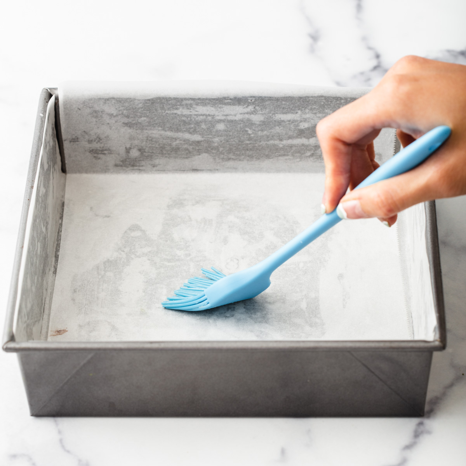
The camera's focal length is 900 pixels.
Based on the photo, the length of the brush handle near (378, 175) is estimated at 10.5cm.
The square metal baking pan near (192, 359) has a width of 21.3cm.
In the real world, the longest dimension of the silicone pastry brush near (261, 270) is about 17.8cm.
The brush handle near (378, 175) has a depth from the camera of 41.4cm.
